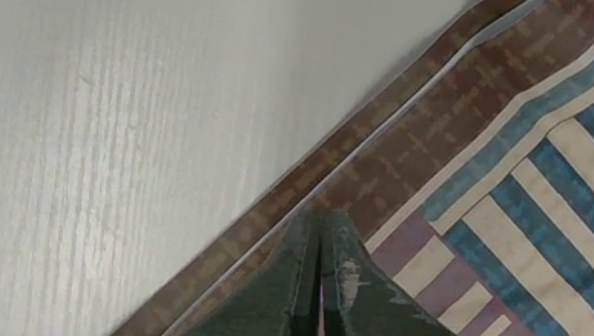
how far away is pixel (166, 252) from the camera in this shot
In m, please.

Approximately 0.254 m

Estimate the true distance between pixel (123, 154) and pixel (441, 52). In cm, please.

Approximately 12.3 cm

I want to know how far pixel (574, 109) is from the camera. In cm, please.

Approximately 24.9 cm

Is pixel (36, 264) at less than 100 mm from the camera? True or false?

False

